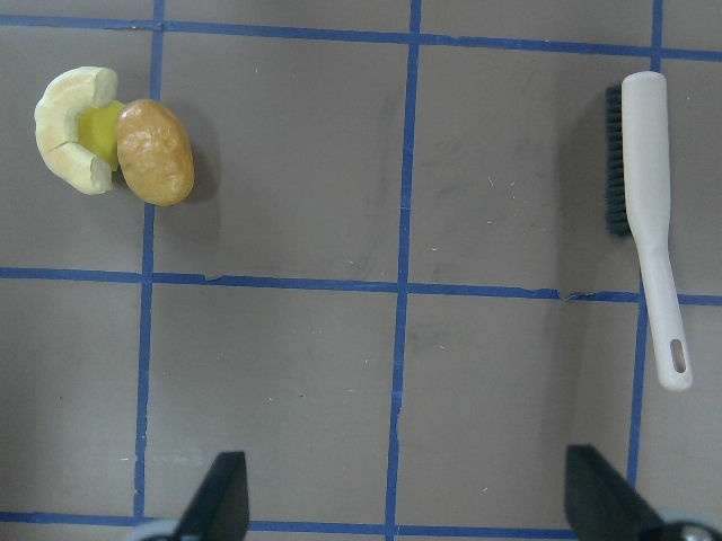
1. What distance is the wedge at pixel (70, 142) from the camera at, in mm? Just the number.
444
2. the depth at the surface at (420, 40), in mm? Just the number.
497
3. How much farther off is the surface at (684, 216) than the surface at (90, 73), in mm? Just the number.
75
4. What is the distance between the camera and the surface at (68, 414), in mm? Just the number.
502
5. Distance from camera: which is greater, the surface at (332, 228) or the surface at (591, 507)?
surface at (332, 228)
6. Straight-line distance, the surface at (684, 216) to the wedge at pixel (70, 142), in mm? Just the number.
569
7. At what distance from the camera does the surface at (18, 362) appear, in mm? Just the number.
499
